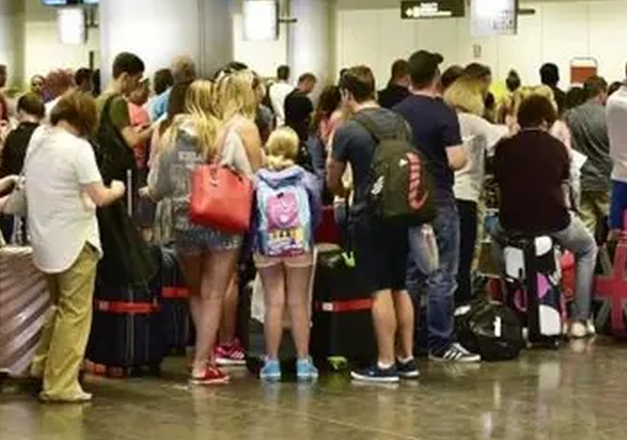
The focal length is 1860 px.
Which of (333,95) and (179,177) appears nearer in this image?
(179,177)

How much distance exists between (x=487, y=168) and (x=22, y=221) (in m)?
3.27

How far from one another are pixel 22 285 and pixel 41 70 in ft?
98.7

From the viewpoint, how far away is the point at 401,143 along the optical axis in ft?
34.2

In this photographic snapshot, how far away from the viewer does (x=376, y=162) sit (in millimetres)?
10317

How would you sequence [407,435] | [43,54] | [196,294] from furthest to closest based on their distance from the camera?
[43,54] > [196,294] > [407,435]

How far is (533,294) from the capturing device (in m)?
12.3

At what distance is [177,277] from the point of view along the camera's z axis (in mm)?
11399

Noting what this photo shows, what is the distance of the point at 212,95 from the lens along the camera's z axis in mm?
10654

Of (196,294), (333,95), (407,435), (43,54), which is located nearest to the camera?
(407,435)

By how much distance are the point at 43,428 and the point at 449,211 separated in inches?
126

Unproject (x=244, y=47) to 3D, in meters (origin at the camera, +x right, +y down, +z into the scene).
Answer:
(-1.30, -3.28, 35.24)

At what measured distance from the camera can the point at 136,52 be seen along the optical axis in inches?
592

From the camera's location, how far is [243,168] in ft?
34.2

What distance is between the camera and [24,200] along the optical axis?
10.2m

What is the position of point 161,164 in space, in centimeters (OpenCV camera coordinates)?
(-88, -32, 1071)

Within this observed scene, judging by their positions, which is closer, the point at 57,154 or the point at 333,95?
the point at 57,154

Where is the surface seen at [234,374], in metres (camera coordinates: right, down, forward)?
(-0.47, 0.92, 11.07)

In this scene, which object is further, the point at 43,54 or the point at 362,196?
the point at 43,54

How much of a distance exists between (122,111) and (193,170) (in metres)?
0.91

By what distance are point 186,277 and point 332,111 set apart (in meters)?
2.69

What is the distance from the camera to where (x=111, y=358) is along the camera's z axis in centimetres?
1094

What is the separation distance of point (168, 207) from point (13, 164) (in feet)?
3.36
